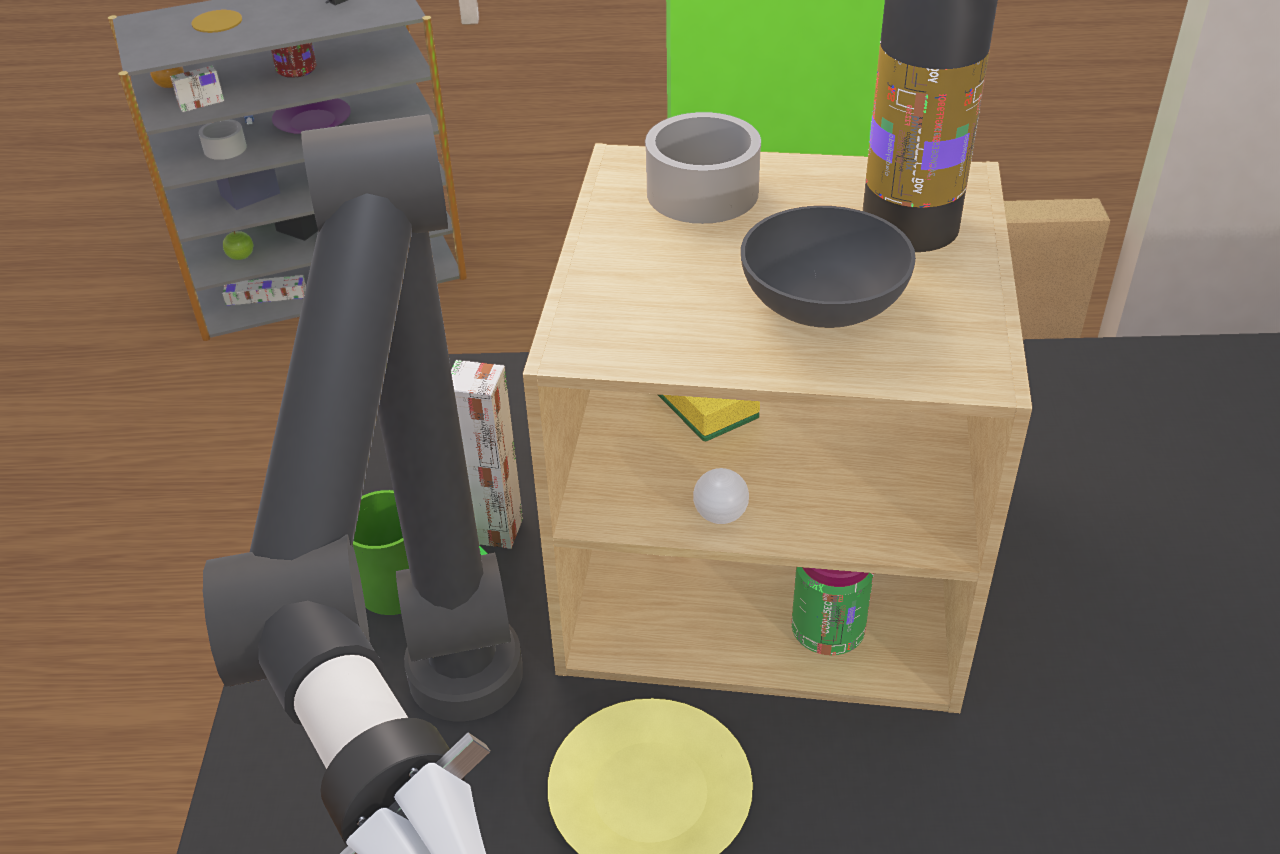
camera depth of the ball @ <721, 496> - 97 cm.
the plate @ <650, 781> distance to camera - 102 cm.
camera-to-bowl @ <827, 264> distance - 96 cm.
